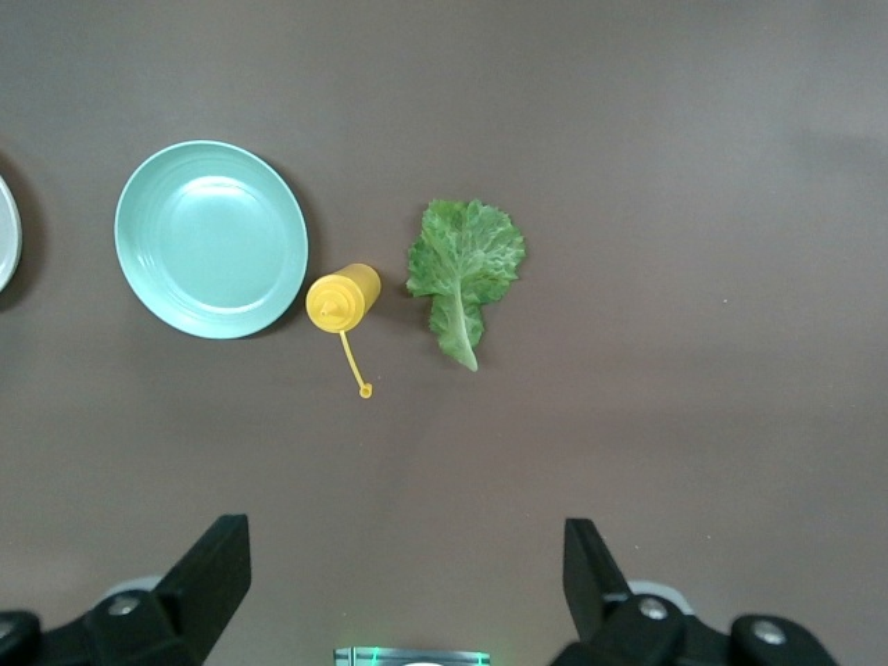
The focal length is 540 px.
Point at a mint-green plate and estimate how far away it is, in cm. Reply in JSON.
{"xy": [211, 237], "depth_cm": 56.1}
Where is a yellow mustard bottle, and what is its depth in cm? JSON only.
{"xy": [342, 299], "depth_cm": 42.3}
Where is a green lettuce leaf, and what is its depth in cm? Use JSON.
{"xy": [464, 264], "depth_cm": 54.7}
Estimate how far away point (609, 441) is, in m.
0.60
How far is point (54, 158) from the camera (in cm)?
55.3
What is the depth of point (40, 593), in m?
0.67
